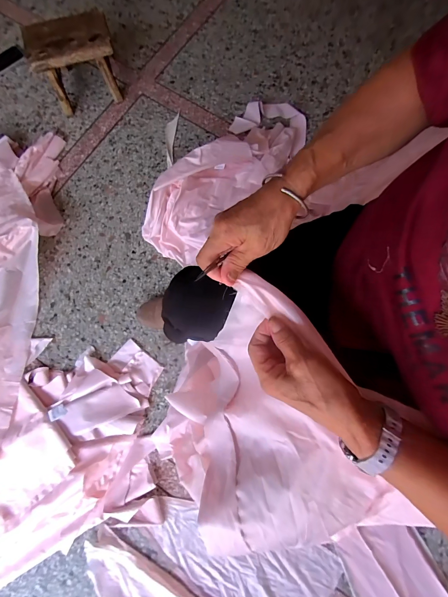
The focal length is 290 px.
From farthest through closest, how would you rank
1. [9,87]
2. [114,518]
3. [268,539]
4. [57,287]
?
[9,87]
[57,287]
[114,518]
[268,539]

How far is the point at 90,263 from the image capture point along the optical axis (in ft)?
2.879

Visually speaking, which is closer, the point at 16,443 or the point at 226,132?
the point at 16,443

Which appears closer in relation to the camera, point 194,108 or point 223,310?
point 223,310

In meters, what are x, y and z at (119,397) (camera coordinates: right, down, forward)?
(-0.288, 0.268, 0.789)

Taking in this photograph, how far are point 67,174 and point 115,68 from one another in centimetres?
43.7

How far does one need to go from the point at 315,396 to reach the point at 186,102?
3.559 ft

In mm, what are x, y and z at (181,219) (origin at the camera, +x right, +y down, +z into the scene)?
(-126, -234, 834)

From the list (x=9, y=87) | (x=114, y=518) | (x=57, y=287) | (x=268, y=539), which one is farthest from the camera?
(x=9, y=87)

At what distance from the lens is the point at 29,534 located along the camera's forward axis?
2.358 feet

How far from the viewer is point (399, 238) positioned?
0.892ft

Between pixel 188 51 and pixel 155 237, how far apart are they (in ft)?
2.428

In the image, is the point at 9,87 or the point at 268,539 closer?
the point at 268,539

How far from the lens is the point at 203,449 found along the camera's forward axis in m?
0.470

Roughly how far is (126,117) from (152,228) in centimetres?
47.0

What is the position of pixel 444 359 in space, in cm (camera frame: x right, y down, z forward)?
(18.5, 5.1, 25.2)

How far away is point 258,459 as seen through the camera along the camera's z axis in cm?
39.5

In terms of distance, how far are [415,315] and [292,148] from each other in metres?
0.850

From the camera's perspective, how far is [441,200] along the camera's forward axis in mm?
244

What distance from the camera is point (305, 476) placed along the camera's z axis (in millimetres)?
358

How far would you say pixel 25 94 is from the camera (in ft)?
3.207

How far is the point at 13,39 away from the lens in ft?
3.242

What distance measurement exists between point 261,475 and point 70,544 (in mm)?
680
